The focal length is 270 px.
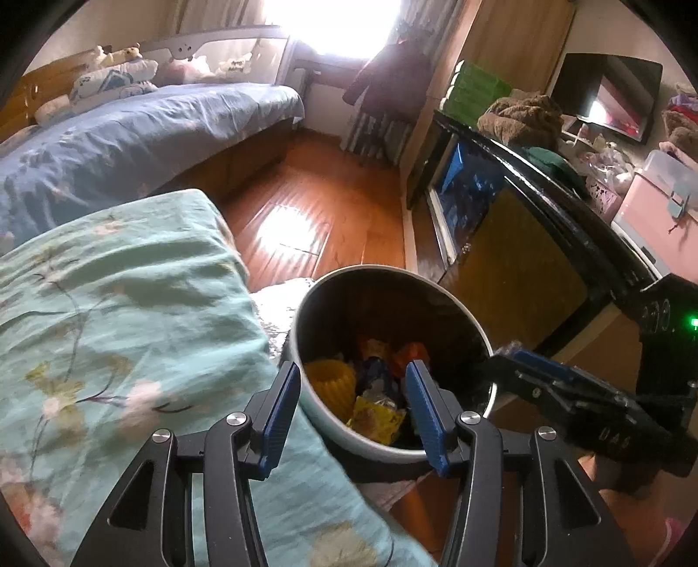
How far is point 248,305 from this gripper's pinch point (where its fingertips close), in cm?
10.5

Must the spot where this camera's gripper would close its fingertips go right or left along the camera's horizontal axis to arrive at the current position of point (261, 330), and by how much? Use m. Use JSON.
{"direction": "left", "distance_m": 0.065}

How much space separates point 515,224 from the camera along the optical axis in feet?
1.31

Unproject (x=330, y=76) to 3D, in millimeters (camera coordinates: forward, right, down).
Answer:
(1725, -202, -1939)

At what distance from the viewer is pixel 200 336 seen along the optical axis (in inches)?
6.29

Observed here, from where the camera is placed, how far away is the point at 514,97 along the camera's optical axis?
0.85 meters

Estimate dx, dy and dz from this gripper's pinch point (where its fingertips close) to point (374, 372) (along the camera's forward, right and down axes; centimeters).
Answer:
(13.6, 2.2, 3.8)

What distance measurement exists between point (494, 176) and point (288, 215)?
88.8 cm

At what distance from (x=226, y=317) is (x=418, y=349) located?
0.22m

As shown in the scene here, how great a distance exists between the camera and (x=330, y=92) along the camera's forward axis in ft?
6.03

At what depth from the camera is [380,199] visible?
153.1 cm

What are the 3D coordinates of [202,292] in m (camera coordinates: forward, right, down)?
(0.180, -0.113, -0.006)

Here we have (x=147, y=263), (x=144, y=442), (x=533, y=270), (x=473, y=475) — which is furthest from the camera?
(x=533, y=270)

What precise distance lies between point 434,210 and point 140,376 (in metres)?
0.97

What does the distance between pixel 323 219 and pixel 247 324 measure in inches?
43.20

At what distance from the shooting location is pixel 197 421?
12.4 cm

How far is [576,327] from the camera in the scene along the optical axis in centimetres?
24.9

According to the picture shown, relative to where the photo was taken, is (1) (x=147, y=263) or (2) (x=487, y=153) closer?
(1) (x=147, y=263)

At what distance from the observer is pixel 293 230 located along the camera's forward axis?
1085mm

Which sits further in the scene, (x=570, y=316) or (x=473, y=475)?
(x=570, y=316)

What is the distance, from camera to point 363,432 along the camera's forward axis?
8.32 inches

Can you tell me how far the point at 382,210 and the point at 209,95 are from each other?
1.06m

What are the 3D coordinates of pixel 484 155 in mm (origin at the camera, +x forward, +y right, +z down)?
(589, 353, -392)

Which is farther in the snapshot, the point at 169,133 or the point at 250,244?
the point at 250,244

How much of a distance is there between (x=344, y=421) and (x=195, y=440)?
16.8 cm

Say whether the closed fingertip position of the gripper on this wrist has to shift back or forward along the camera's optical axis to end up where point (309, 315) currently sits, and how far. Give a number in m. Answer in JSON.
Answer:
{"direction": "forward", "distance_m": 0.107}

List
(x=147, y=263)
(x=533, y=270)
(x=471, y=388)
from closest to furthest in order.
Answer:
(x=147, y=263) → (x=471, y=388) → (x=533, y=270)
